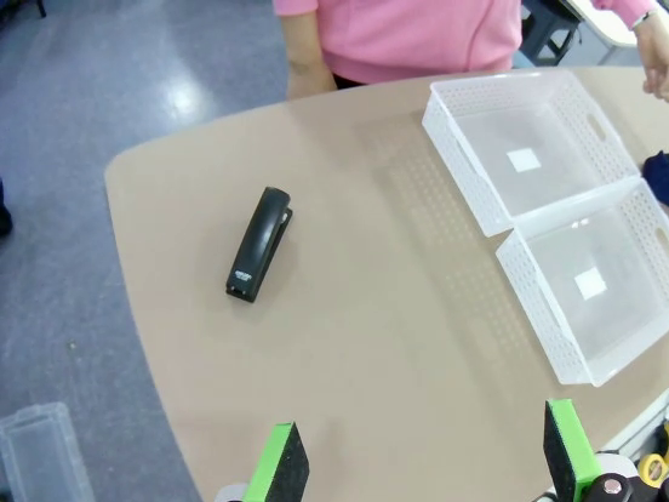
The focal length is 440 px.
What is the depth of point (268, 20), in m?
1.758
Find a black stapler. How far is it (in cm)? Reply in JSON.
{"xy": [273, 215], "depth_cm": 43.7}
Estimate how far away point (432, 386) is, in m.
0.487
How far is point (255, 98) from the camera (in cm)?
160.1
